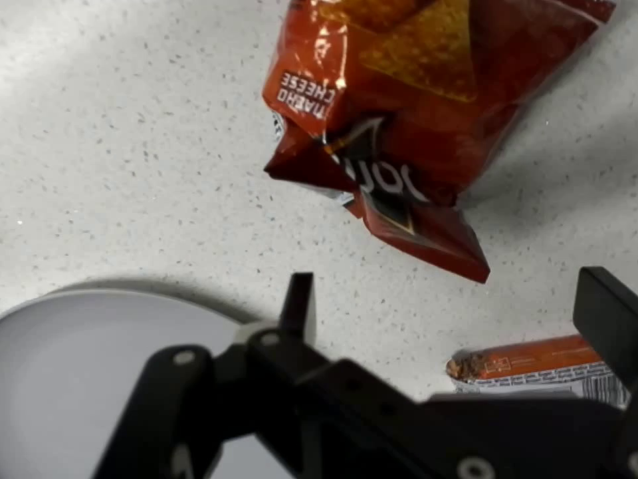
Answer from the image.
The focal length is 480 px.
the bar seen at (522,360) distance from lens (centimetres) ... 27
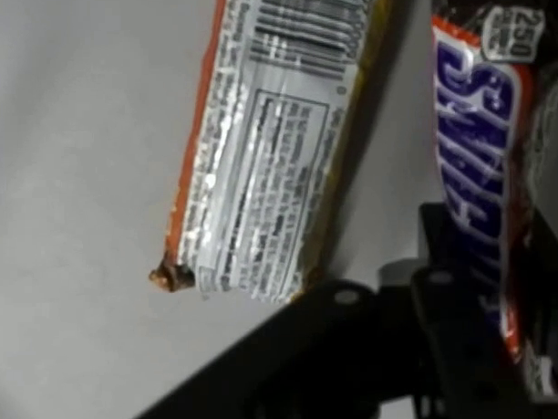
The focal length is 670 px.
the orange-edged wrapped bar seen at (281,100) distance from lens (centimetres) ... 16
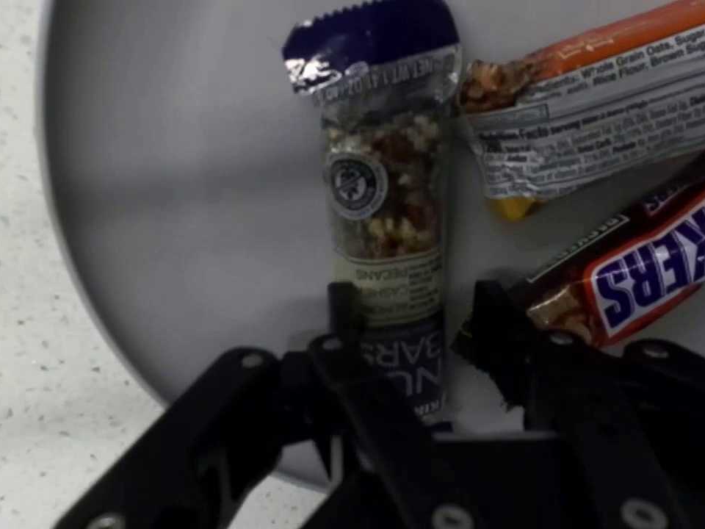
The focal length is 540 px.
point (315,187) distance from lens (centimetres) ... 17
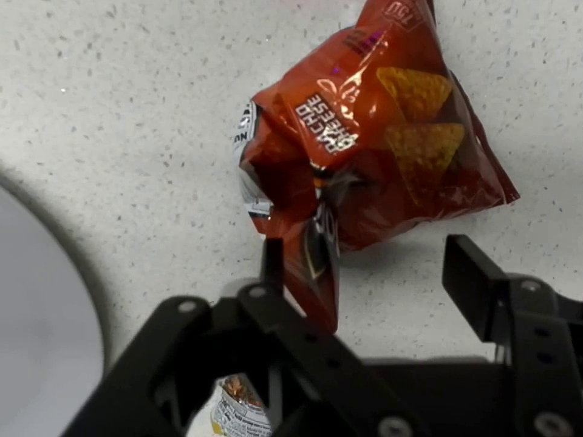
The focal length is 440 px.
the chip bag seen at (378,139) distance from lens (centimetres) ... 18
